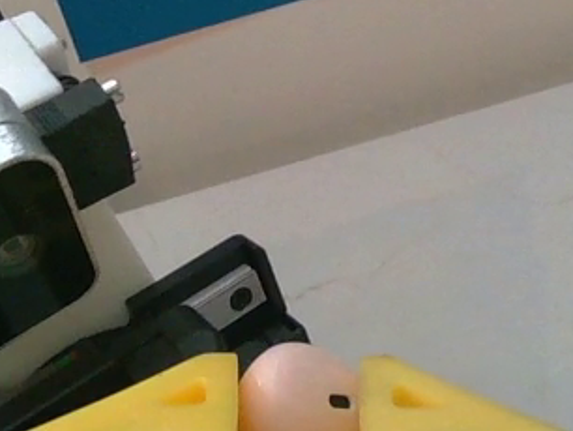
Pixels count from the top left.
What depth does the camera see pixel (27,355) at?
169 millimetres.
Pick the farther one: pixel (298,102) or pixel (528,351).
Pixel (298,102).
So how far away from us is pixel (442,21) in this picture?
707 millimetres.
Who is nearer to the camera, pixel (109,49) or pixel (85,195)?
Pixel (85,195).
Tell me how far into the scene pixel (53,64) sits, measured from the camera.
146 millimetres.
